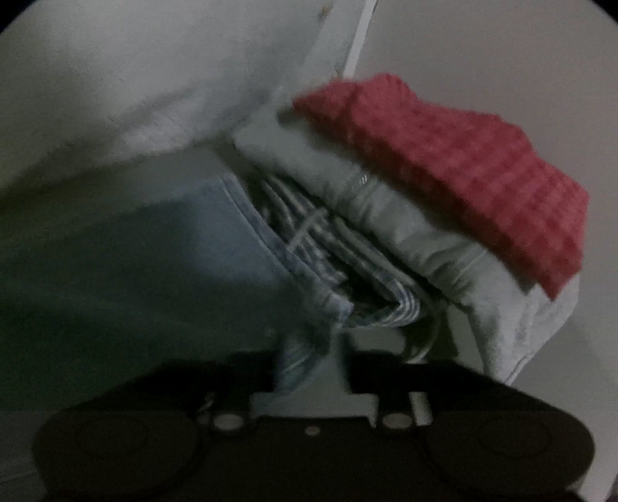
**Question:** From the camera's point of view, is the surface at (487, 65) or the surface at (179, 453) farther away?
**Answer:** the surface at (487, 65)

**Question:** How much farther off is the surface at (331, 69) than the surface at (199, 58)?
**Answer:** 0.157 metres

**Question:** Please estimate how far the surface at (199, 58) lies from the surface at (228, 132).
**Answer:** 0.130 metres

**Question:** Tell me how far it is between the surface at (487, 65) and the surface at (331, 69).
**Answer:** 0.282 metres

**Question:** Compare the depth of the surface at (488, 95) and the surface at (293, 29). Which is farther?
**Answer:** the surface at (293, 29)

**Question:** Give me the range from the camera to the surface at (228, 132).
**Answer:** 0.383 metres

